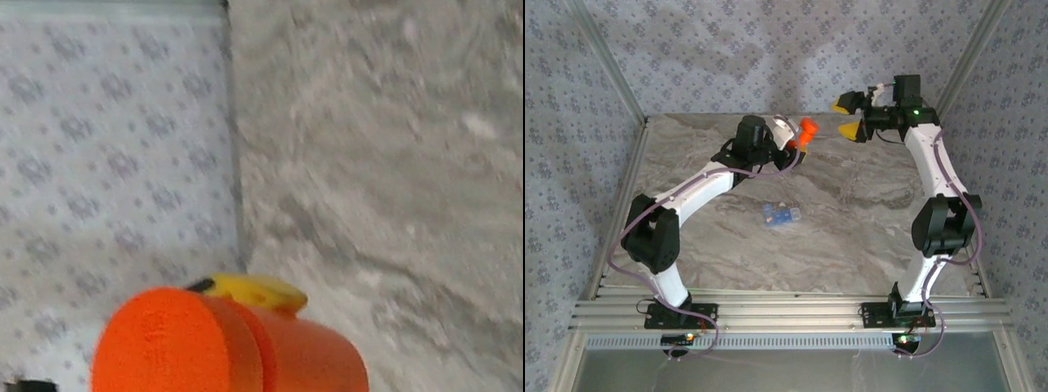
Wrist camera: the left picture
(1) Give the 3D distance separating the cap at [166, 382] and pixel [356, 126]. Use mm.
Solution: 450
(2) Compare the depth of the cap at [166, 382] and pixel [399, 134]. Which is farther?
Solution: pixel [399, 134]
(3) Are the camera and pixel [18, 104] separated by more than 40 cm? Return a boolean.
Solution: True
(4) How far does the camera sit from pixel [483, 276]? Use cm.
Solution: 43.7
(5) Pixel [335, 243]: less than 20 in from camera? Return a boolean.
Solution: False
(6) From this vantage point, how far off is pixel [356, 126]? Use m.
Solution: 0.564
